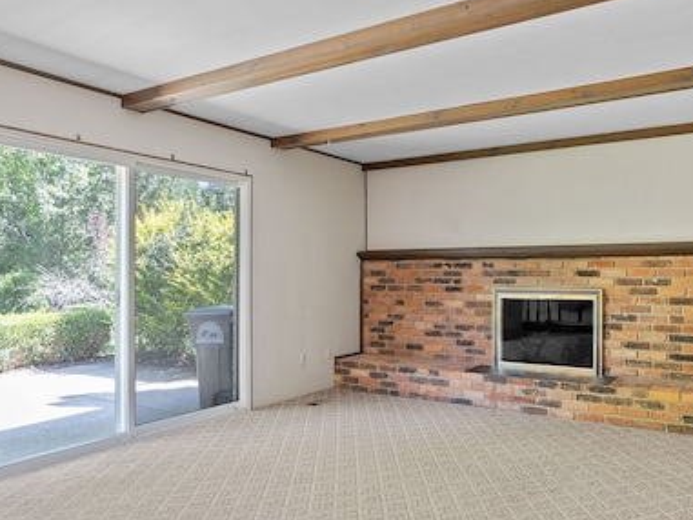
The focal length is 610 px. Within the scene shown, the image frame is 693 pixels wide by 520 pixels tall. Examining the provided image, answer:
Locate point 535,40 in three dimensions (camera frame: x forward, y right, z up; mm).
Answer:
(3246, 999, 1157)

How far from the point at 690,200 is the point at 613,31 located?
2.53 metres

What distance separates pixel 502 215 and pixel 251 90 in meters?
2.90

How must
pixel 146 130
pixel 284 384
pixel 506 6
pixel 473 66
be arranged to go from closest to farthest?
pixel 506 6 < pixel 473 66 < pixel 146 130 < pixel 284 384

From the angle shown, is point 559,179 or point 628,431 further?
point 559,179

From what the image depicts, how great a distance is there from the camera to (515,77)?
12.6 ft

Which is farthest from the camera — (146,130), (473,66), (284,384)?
(284,384)

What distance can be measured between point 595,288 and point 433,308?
5.11ft

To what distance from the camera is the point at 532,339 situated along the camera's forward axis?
5.61m

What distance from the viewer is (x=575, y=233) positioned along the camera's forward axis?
554cm

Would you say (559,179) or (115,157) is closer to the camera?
(115,157)

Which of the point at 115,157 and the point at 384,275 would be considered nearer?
the point at 115,157

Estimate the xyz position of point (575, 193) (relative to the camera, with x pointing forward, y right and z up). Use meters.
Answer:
(5.54, 2.08, 0.60)

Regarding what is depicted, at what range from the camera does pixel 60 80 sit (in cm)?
388

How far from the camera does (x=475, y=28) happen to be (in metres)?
2.81

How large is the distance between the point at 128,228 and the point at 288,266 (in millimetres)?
1741

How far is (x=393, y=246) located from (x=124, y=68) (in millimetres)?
3574

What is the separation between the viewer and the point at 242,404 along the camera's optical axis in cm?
519

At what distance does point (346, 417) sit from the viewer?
196 inches

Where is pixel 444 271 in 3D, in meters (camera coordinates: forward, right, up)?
(6.12, 0.99, -0.12)

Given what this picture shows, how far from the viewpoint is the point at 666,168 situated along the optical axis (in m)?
5.16

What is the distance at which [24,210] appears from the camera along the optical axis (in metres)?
3.73

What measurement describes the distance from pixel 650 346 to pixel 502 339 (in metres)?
1.25
